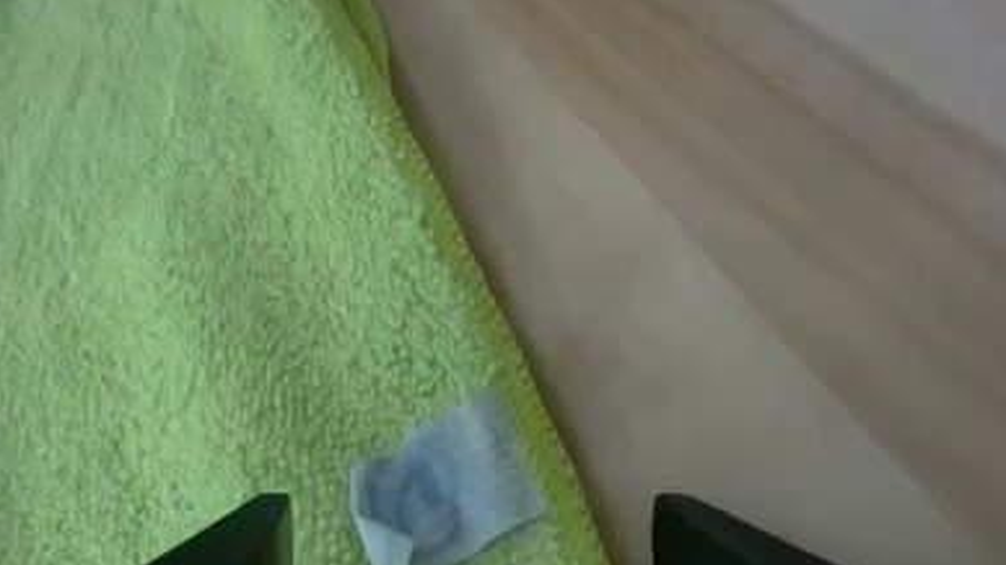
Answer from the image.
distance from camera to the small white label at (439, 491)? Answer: 0.121 m, roughly.
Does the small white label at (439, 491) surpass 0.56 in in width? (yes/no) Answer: Yes.
